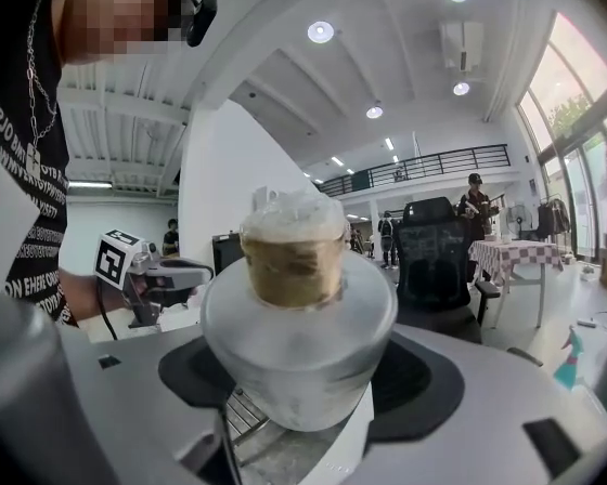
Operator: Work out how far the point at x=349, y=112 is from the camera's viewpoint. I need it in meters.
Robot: about 5.2 m
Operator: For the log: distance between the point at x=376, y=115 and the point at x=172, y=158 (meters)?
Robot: about 5.6 m
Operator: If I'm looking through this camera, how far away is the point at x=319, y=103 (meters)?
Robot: about 4.8 m
